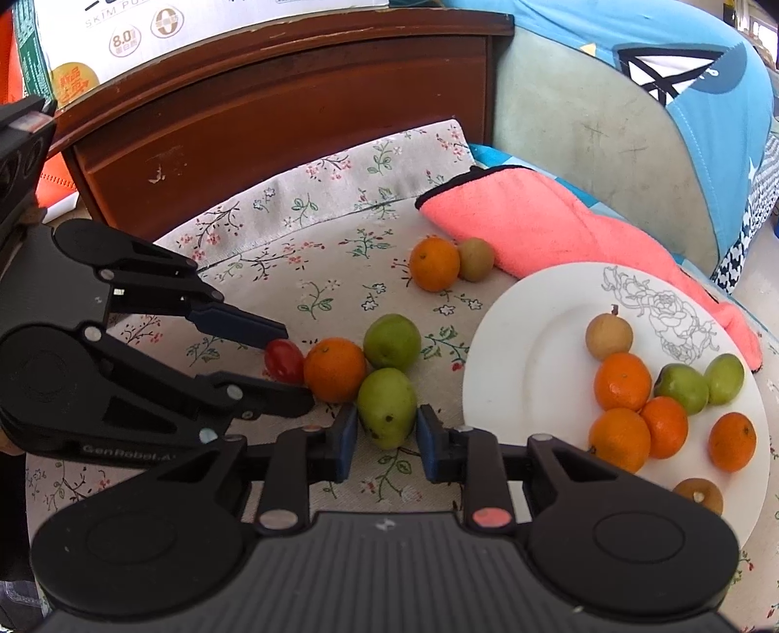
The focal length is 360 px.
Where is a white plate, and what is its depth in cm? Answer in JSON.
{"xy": [526, 360], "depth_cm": 17.8}
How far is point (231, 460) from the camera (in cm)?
7.6
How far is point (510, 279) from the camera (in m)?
0.236
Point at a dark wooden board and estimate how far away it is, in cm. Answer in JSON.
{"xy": [273, 111], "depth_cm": 26.6}
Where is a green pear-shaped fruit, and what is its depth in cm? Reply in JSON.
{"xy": [387, 414], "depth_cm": 13.7}
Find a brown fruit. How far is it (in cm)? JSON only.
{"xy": [476, 260], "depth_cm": 22.4}
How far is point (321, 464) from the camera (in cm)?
9.3
